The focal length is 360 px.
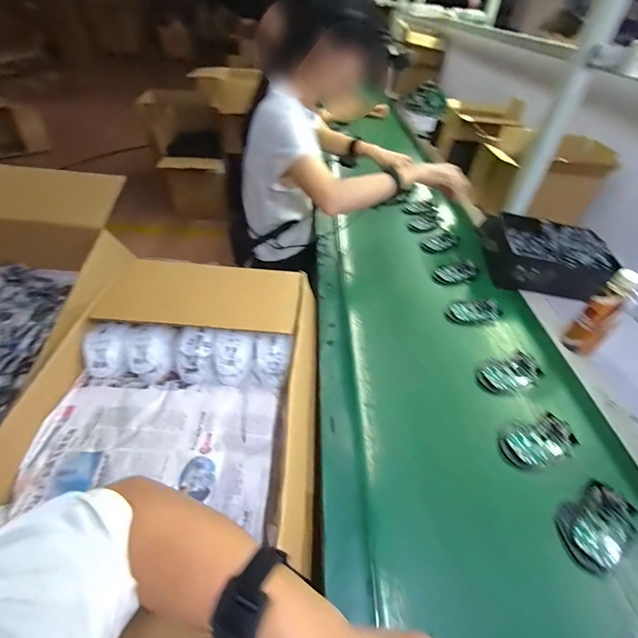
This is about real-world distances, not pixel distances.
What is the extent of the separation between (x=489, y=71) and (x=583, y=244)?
1.533m

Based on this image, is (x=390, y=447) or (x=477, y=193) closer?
(x=390, y=447)

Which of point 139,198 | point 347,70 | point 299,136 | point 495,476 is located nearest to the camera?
point 495,476

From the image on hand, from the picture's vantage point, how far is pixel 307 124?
3.274 feet

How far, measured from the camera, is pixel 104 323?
607 mm

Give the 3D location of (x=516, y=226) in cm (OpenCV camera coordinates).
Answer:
(49.3, -23.0, 89.9)

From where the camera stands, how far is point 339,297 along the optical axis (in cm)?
69.0

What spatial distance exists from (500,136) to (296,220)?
2.139 feet

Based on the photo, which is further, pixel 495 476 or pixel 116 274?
pixel 116 274

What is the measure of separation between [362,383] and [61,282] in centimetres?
89.1

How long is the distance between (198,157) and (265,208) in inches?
57.70

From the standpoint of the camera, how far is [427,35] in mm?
1962

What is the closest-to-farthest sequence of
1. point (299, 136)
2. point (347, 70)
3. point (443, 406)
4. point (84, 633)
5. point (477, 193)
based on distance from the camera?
point (84, 633) → point (443, 406) → point (347, 70) → point (299, 136) → point (477, 193)

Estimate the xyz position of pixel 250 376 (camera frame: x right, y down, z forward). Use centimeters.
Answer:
(-11.5, 9.8, 61.2)

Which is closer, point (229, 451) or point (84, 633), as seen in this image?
point (84, 633)

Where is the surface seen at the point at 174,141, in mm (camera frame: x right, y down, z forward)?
(-860, -1053, 2143)

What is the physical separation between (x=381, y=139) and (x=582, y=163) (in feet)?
4.251

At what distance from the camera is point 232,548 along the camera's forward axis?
0.918 feet

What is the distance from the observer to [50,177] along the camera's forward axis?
1.030m

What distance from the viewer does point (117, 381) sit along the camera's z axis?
588mm

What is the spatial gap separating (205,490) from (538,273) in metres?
0.786

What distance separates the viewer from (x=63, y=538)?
252 millimetres

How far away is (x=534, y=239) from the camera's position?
34.35 inches
